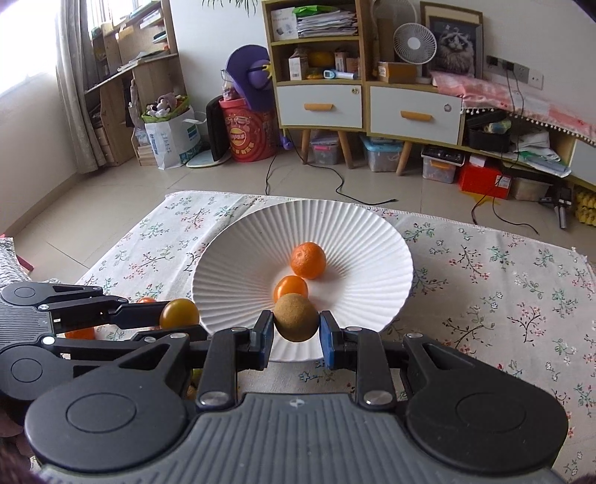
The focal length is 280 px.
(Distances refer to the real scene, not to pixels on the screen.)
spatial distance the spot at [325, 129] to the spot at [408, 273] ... 1089 millimetres
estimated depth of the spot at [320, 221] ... 323 millimetres
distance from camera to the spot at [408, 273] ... 229 millimetres
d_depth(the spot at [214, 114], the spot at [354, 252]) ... 925 millimetres
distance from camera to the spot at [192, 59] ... 1296 millimetres
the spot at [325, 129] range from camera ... 1154 millimetres
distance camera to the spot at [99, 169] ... 1856 millimetres
